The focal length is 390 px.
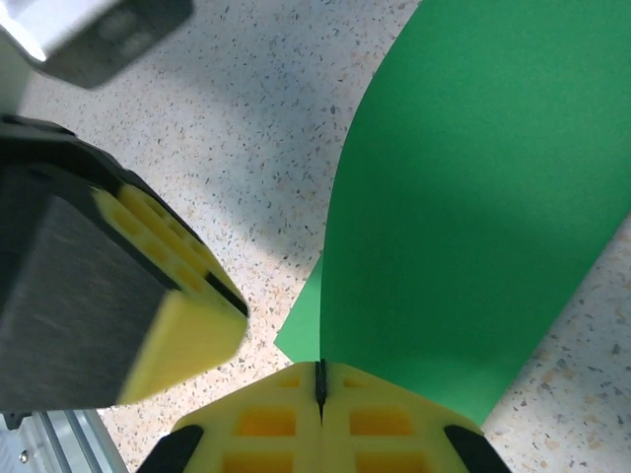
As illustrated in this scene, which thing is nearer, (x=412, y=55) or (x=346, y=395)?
(x=346, y=395)

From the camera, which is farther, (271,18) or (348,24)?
(271,18)

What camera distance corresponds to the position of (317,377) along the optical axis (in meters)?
0.080

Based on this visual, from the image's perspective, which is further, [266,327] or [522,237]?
[266,327]

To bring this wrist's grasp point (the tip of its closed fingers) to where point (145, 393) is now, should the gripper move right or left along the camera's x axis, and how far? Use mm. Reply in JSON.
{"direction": "left", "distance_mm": 46}

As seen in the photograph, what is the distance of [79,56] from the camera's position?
10.3 centimetres

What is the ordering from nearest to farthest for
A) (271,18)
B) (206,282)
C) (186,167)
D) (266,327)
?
1. (206,282)
2. (266,327)
3. (271,18)
4. (186,167)

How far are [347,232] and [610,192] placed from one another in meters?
0.100

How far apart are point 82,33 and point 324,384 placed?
102 mm

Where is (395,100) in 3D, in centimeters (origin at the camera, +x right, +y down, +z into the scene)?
(3.6, -6.4, 17.6)

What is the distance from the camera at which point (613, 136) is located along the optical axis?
129 mm

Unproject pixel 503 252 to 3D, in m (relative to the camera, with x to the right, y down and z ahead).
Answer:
(0.069, 0.005, 0.142)

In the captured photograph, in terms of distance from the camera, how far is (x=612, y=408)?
118mm

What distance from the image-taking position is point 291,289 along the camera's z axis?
196 mm

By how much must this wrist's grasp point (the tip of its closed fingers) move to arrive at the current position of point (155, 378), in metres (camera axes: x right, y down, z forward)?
(-0.044, 0.002, 0.008)

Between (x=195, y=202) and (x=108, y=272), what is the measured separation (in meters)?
0.168

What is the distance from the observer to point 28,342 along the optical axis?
0.293 ft

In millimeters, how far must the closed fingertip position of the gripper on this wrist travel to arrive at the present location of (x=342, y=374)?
13

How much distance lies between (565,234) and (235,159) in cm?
17.8

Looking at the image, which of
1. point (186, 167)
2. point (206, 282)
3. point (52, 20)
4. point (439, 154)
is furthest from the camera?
point (186, 167)

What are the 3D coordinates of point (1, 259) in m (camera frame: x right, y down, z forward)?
(-0.069, 0.004, 0.084)

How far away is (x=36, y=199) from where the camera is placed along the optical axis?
8.4 cm

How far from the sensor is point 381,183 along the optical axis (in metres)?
0.173

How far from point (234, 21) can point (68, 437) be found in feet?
1.079

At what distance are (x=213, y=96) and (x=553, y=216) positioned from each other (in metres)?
0.217

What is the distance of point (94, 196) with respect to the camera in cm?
9.7

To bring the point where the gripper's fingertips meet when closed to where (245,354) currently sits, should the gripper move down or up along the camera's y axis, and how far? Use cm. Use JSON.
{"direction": "down", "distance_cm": 2.6}
